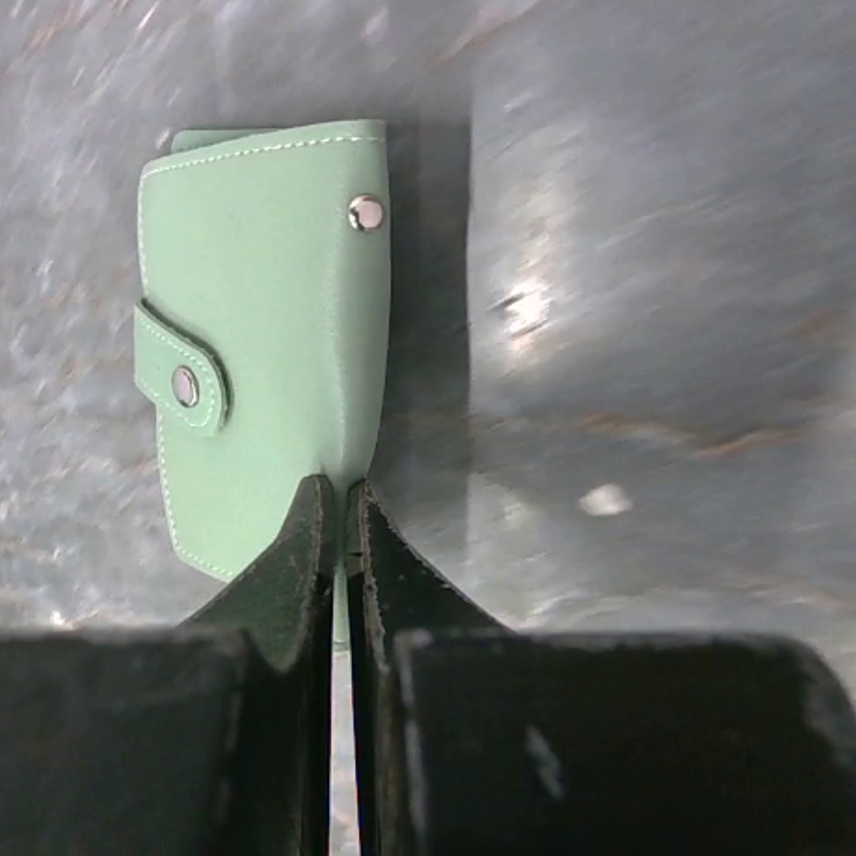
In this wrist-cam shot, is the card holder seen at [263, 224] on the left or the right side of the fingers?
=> Easy: left.
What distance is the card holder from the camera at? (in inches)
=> 6.0 inches.
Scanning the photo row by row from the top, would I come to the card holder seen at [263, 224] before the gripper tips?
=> Yes.
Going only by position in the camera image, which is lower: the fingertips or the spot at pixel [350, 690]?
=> The spot at pixel [350, 690] is lower in the camera image.
